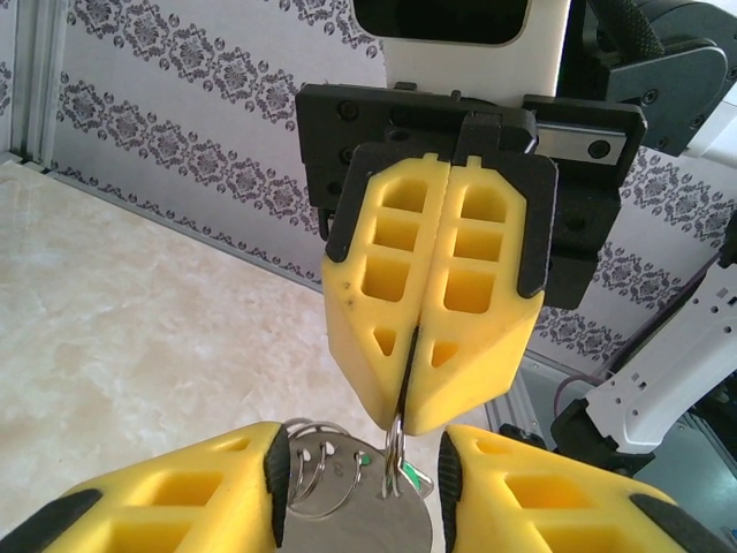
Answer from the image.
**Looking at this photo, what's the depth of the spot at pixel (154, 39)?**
57.5 centimeters

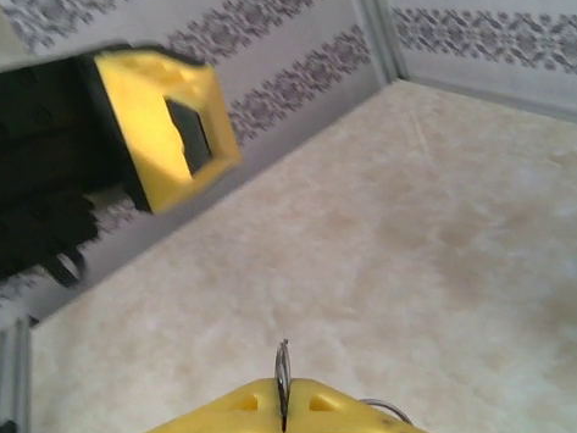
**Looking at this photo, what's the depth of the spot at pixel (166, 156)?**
15.1 centimeters

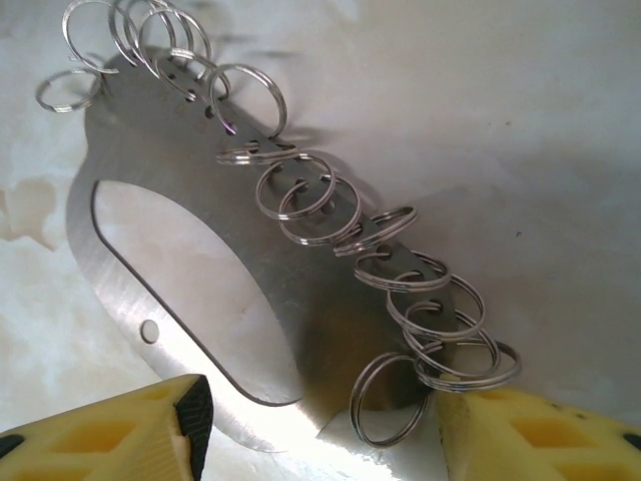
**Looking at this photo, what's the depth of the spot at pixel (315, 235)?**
11.1 centimeters

